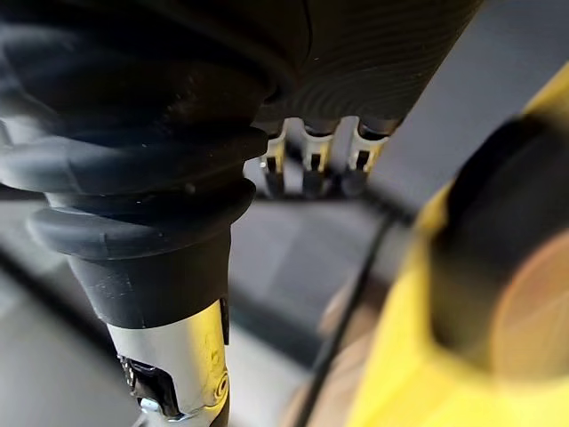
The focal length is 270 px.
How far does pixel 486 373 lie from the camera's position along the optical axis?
16.3cm

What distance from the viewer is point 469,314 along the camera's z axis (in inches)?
7.58

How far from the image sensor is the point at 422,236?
0.283 meters

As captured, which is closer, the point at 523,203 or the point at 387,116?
the point at 387,116

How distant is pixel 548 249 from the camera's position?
0.169 metres

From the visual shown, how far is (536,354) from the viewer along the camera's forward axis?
14.3cm

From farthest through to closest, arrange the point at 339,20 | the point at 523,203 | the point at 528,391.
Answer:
the point at 523,203, the point at 528,391, the point at 339,20

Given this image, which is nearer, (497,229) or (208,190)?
(208,190)

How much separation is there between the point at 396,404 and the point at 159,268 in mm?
234

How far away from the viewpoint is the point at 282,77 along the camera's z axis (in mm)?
64

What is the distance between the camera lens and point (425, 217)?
0.297m

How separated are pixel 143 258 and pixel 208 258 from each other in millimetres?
16

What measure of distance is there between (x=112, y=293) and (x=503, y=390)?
0.203 metres

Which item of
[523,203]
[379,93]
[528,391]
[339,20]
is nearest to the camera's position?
[339,20]

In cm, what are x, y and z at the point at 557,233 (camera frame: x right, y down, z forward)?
(17.8, 0.6, 16.8)

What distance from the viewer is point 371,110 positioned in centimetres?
9.1

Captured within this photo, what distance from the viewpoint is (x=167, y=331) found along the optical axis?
3.01 inches

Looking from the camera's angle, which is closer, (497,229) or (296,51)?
(296,51)

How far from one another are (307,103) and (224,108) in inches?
1.38

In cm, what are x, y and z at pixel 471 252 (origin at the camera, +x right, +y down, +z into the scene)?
(15.9, 2.3, 22.1)

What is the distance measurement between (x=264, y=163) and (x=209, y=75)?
9.3 cm

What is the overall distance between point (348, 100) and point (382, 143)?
0.186ft

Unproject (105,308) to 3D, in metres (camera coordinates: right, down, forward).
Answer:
(-0.045, 0.022, 0.071)
